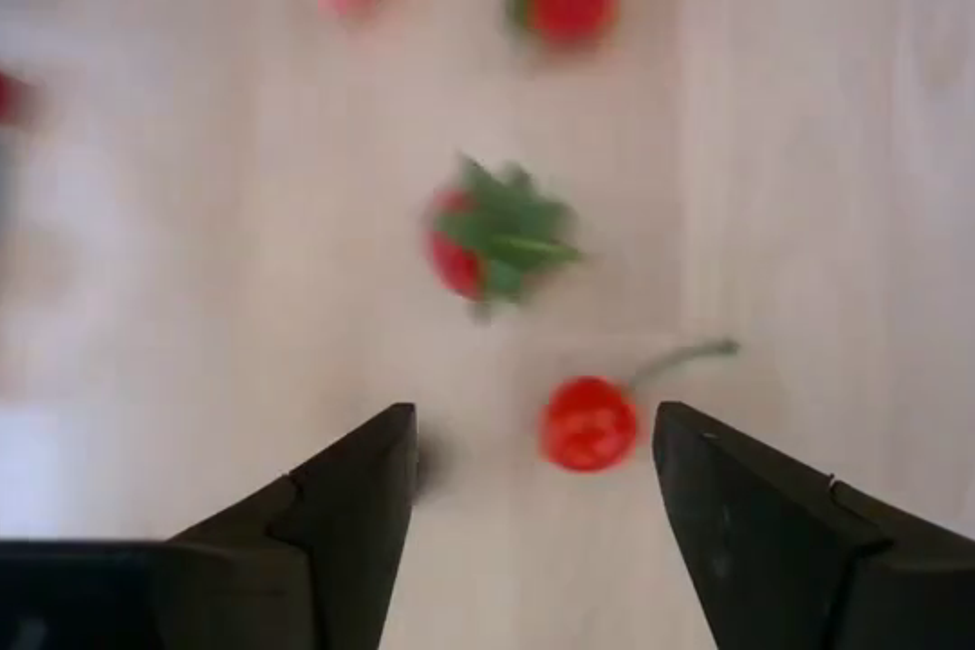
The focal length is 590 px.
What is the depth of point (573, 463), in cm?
14.4
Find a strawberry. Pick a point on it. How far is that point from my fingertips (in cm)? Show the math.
Where the fingertips would meet: at (522, 433), depth ≈ 11.0 cm
Strawberry: at (495, 224), depth ≈ 14.8 cm
Forward = object depth - fingertip depth = 14.8 - 11.0 = 3.8 cm
Right of the fingertips ≈ -0.3 cm
Down from the fingertips ≈ -4.6 cm
Straight-line distance = √(forward² + right² + down²) = √(3.8² + (-0.3)² + (-4.6)²) = 6.0 cm
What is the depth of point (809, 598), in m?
0.056
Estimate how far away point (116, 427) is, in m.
0.227
